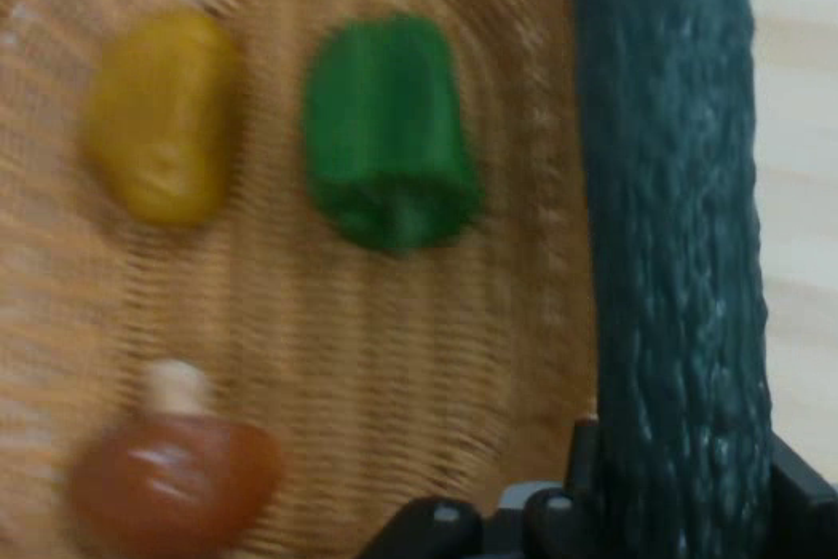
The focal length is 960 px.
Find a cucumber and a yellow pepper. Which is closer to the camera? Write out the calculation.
Cucumber: at (675, 237), depth ≈ 14.3 cm
Yellow pepper: at (163, 112), depth ≈ 37.7 cm
Comparison: 14.3 < 37.7
Answer: cucumber
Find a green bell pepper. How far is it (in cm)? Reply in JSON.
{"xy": [388, 131], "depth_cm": 35.2}
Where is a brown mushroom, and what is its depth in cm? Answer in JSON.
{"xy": [166, 487], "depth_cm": 34.3}
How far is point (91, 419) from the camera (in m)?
0.394
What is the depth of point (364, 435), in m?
0.387
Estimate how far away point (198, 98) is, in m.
0.381
